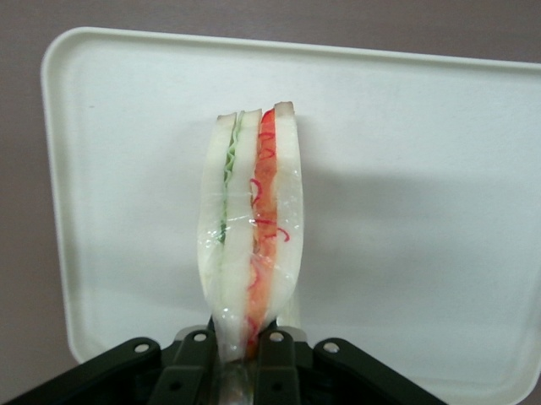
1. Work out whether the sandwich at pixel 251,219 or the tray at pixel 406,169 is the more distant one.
The tray is more distant.
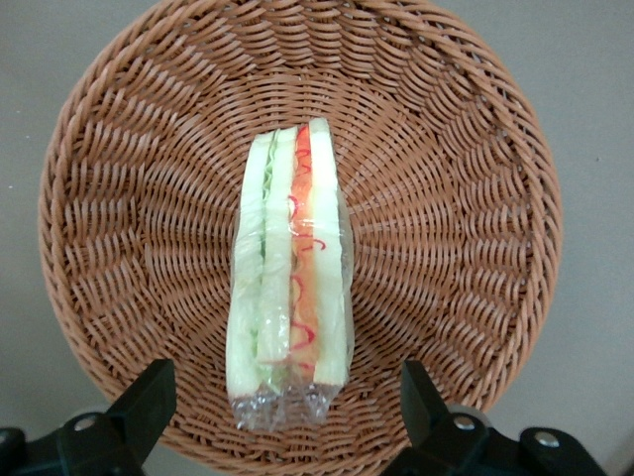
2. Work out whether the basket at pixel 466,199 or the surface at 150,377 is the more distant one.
The basket at pixel 466,199 is more distant.
